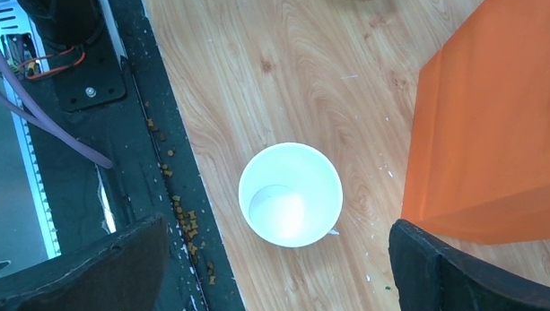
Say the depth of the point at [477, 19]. The camera is 37.6 centimeters from the point at [477, 19].
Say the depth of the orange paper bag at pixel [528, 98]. The camera is 27.1 centimeters from the orange paper bag at pixel [528, 98].
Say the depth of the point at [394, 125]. The camera is 47.5 centimeters from the point at [394, 125].
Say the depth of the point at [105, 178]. The camera is 41.5 centimeters from the point at [105, 178].
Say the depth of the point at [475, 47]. The camera is 36.9 centimeters from the point at [475, 47].
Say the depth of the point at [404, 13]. The camera is 52.5 centimeters from the point at [404, 13].
